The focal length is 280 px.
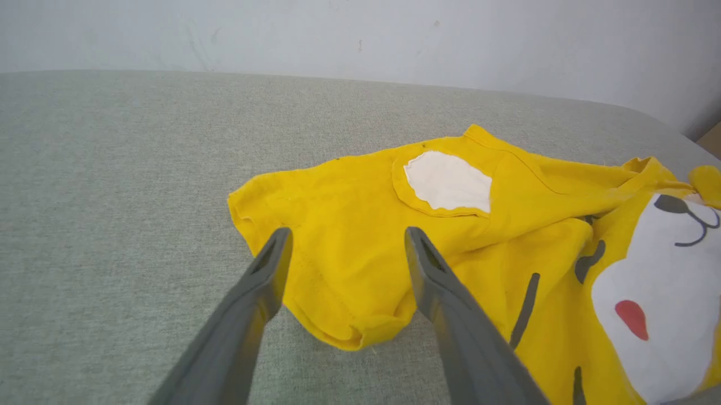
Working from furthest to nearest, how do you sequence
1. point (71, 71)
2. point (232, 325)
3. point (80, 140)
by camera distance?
point (71, 71) → point (80, 140) → point (232, 325)

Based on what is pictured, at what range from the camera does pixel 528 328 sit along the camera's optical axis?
13.6 centimetres

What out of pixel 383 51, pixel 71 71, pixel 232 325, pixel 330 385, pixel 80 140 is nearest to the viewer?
pixel 232 325

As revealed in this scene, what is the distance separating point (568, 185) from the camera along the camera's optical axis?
0.231 metres

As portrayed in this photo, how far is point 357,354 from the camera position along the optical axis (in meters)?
0.131

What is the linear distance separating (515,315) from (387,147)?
0.511 ft

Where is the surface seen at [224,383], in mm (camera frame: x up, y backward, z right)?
(-37, -54, -26)

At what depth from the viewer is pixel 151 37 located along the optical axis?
42.2 cm

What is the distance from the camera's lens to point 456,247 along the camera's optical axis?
15.4 centimetres

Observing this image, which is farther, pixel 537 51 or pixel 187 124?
pixel 537 51

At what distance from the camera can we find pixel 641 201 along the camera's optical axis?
0.546ft

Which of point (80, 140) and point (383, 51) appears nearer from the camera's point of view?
point (80, 140)

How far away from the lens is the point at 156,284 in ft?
0.453

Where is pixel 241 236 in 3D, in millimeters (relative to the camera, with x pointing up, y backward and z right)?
(-25, -162, -68)

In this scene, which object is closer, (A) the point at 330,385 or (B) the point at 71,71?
(A) the point at 330,385

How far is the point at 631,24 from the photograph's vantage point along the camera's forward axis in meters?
0.522

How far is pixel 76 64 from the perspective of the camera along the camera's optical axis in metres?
0.426

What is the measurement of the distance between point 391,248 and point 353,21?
1.420ft

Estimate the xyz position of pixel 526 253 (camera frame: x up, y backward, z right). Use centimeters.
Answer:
(-3.5, -16.3, 9.9)

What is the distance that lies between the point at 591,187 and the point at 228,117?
0.323 metres

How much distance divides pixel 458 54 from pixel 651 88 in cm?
55.3

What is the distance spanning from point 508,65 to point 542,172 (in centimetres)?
42.4

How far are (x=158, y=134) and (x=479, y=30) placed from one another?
527 mm
